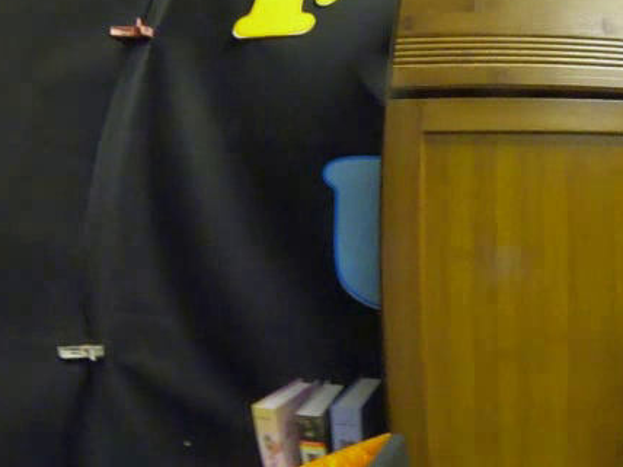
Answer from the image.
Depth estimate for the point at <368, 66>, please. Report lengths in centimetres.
Roughly 87.5 centimetres
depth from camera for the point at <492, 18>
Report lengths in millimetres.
Roughly 375 millimetres
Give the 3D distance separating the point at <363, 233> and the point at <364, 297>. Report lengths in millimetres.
Roughly 131 millimetres
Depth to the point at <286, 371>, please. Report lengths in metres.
Roughly 0.865 metres
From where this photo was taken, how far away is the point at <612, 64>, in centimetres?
Roughly 32.8 centimetres
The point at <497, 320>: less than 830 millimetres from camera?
Yes
